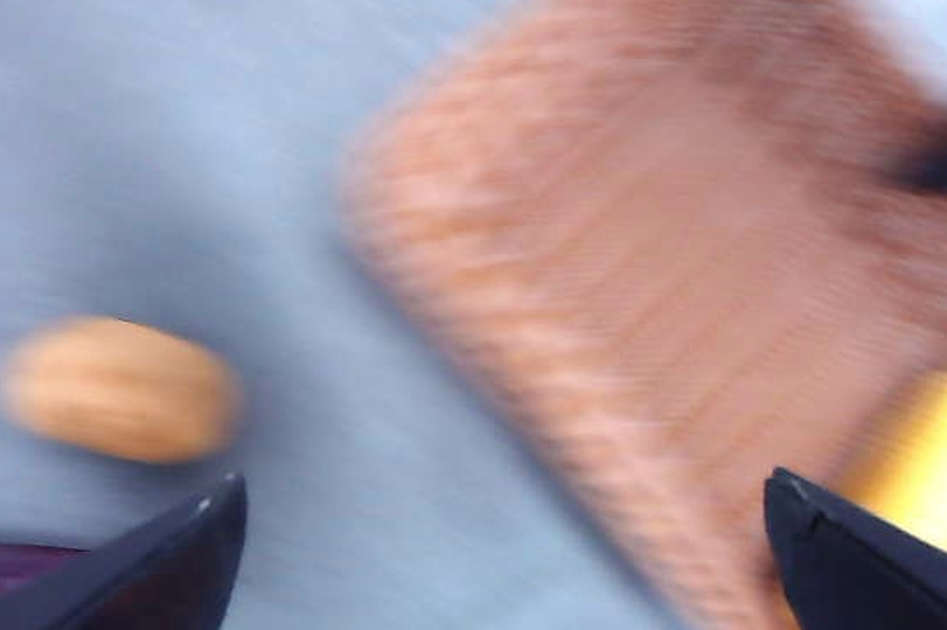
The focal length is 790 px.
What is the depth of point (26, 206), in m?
0.437
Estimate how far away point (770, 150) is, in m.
0.363
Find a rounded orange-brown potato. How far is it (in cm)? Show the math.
Pixel: (108, 385)
Edges: (102, 453), (139, 324)
Span in pixels = sqrt((139 - 102)^2 + (453 - 324)^2) = 134 px
Physical span: about 6.0 cm
Depth = focal length * physical span / span in pixels = 790 * 6.0 / 134 = 35.4 cm
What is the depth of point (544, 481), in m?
0.416
